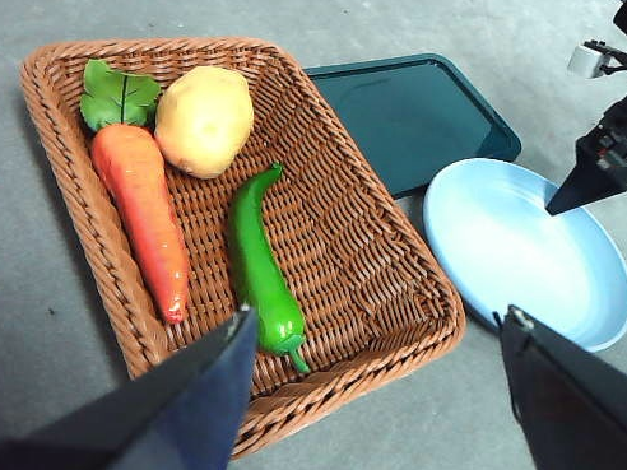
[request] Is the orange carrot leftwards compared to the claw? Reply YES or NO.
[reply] YES
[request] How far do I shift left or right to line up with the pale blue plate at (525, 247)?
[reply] Right by 132 mm
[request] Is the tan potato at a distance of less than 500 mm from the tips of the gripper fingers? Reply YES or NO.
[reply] YES
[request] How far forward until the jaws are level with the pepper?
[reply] 204 mm
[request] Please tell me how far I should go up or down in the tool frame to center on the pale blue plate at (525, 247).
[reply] Down by 144 mm
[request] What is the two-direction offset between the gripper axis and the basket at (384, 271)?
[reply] Right by 3 mm, down by 108 mm
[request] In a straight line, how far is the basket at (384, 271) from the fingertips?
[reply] 265 mm
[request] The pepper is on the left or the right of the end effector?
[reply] Left
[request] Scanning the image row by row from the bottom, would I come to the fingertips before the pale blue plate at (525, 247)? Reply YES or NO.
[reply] YES
